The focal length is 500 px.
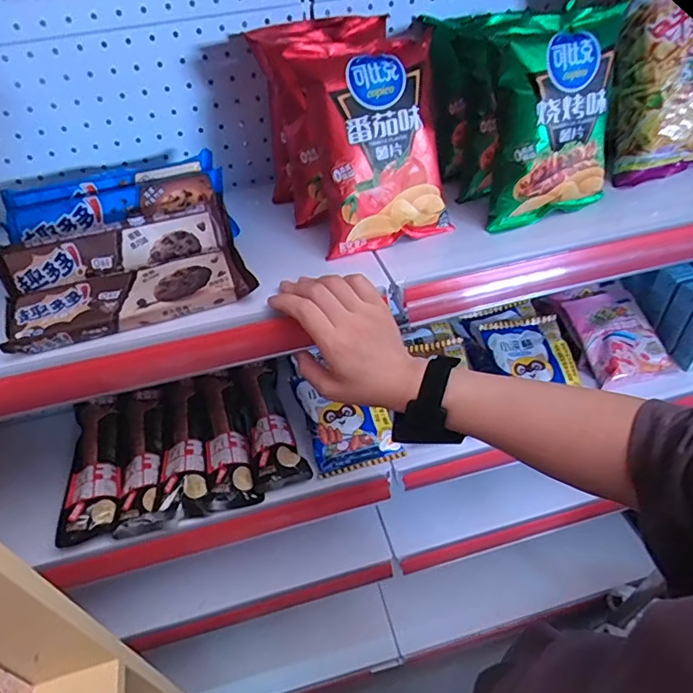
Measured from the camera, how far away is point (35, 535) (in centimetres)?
62.4

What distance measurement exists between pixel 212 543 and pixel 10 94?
0.586m

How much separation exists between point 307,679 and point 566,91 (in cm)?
121.4

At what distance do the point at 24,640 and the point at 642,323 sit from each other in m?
0.901

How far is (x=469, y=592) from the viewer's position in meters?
1.217

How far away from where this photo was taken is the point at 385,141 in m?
0.466

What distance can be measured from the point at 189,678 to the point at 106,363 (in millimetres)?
919

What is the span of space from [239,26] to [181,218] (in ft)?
0.781

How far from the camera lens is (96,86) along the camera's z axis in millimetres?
556

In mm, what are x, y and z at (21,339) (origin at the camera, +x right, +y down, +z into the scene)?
(-277, -5, 422)

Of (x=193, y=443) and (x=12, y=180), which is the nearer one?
(x=12, y=180)

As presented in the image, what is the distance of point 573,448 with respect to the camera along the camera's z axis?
40.5cm

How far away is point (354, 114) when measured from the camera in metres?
0.458

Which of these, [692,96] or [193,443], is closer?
[692,96]

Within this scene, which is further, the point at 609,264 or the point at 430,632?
the point at 430,632

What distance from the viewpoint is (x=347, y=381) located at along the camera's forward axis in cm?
43.9

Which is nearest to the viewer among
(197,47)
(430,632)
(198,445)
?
(197,47)

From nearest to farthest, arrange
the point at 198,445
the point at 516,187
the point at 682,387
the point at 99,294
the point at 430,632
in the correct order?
the point at 99,294, the point at 516,187, the point at 198,445, the point at 682,387, the point at 430,632

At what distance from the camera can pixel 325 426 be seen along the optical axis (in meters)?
0.714

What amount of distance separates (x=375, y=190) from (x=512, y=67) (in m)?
0.162

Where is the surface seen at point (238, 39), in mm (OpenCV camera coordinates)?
(-120, -339, 561)

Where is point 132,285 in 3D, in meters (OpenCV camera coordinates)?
(-0.201, -0.057, 0.466)

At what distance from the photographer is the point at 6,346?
0.422 m
